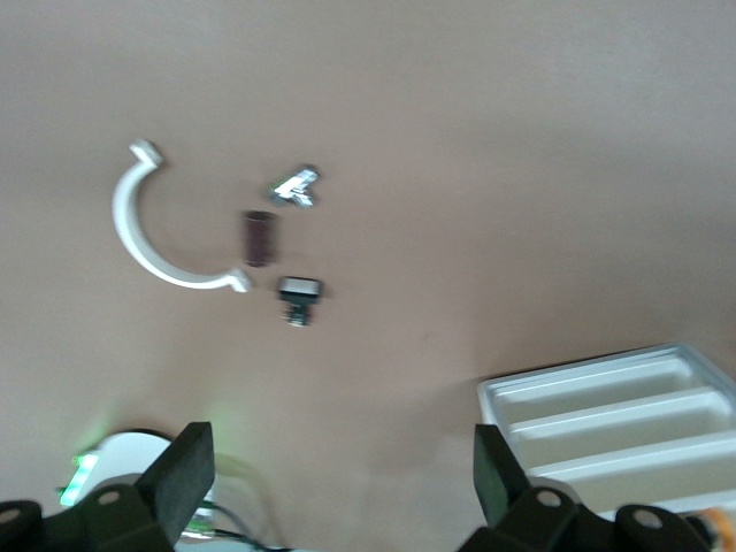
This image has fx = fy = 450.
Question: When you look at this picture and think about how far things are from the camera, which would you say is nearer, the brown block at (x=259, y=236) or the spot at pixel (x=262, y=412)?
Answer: The brown block at (x=259, y=236).

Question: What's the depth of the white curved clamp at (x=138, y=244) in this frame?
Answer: About 524 mm.

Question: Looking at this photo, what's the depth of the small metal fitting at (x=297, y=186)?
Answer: About 490 mm.

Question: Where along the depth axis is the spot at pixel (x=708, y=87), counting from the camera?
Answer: About 461 mm.

